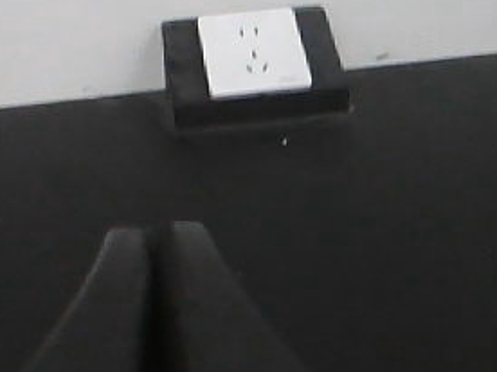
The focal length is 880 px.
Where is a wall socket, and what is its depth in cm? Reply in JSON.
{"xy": [253, 49], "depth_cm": 76.4}
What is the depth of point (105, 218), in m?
0.62
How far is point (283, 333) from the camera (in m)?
0.50
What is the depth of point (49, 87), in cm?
81.6
